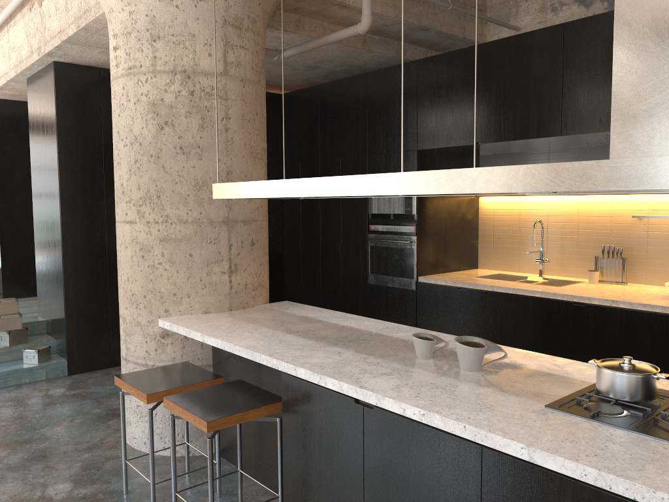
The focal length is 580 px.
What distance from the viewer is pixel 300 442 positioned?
2.57 m

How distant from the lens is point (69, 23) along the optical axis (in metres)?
4.62

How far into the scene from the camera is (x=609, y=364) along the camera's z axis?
2132mm

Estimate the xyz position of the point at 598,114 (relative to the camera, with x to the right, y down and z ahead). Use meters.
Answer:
(1.93, -0.99, 4.22)

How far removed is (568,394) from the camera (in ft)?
7.12

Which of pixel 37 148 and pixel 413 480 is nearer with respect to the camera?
pixel 413 480

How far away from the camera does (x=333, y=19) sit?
17.1 feet

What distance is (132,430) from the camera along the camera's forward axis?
13.1ft

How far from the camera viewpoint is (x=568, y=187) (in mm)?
1796

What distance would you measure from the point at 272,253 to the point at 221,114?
3547 mm

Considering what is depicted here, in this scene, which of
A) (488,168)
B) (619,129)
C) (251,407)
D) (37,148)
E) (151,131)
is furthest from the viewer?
(37,148)

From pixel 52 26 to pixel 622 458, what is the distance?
5.26 m

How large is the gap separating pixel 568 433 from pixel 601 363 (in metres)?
0.47

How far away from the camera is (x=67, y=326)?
223 inches

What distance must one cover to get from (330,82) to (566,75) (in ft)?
9.12

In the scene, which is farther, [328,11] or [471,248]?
[471,248]

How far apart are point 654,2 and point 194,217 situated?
9.23 ft

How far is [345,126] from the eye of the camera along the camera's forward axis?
629 cm

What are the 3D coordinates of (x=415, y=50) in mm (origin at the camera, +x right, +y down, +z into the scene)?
(851, -2118, 6108)

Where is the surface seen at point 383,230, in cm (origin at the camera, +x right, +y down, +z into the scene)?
(50, -21, 596)

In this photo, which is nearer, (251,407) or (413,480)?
(413,480)

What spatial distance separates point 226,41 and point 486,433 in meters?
2.98

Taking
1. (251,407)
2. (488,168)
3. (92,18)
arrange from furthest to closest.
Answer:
(92,18), (251,407), (488,168)
